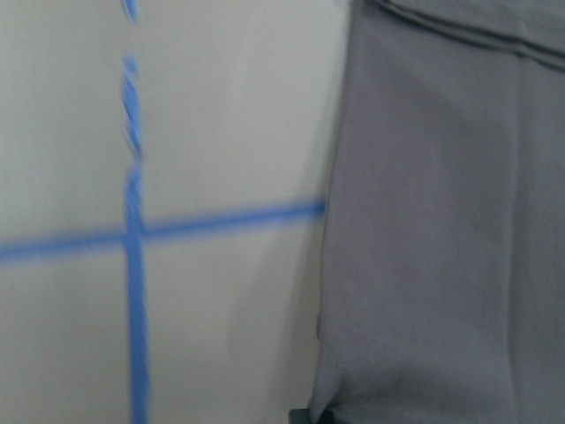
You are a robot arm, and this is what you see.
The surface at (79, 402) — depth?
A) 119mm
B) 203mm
B
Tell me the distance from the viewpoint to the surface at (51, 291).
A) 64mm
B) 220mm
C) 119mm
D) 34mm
B
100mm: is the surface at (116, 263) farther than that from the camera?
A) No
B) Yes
B
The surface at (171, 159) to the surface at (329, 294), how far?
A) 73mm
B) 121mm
B
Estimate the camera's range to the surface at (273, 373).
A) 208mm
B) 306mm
A
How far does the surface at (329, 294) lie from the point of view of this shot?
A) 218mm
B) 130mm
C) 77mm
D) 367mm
A
